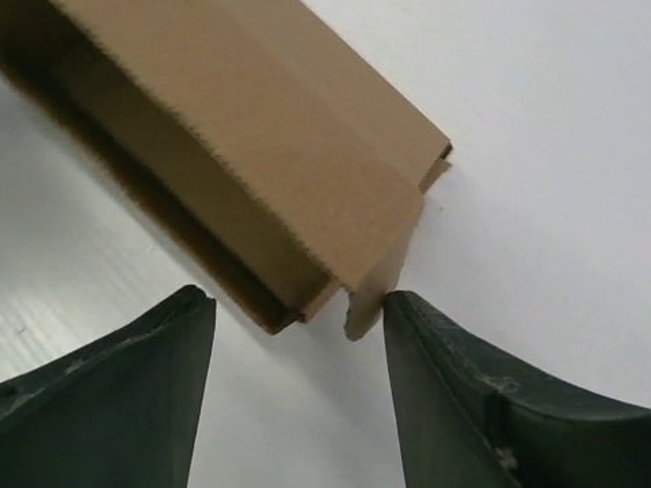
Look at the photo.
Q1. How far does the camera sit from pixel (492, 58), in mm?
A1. Approximately 292 mm.

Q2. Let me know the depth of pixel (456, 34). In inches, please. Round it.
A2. It's roughly 11 in from the lens.

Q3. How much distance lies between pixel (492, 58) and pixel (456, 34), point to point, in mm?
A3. Approximately 24 mm.

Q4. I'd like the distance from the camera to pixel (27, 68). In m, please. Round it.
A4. 0.24 m from the camera.

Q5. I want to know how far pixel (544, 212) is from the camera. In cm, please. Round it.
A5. The depth is 28 cm.

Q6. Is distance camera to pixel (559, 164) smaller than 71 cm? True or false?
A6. true

